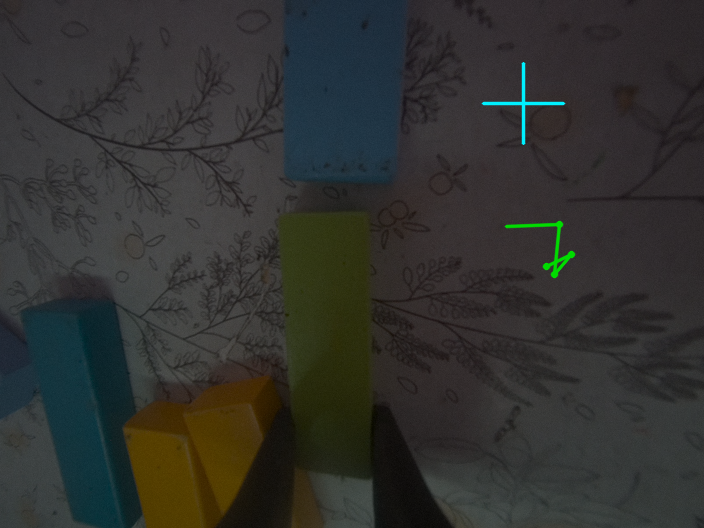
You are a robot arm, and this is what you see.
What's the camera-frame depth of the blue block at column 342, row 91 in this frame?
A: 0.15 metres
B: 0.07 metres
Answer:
B
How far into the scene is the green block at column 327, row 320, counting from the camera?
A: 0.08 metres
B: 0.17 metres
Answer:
A
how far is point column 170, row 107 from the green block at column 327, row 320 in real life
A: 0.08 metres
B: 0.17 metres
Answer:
A
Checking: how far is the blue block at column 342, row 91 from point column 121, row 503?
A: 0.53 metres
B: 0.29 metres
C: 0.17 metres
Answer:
C
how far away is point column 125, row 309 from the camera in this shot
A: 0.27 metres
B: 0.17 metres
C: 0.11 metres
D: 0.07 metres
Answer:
C
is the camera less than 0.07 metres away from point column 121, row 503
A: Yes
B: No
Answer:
B
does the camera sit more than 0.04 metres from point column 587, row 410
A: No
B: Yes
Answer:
B
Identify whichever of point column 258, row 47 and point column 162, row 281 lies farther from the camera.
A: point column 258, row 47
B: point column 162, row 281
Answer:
B
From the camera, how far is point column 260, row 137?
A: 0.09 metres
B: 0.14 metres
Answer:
A
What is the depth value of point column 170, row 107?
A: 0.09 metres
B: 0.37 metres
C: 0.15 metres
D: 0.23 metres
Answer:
A
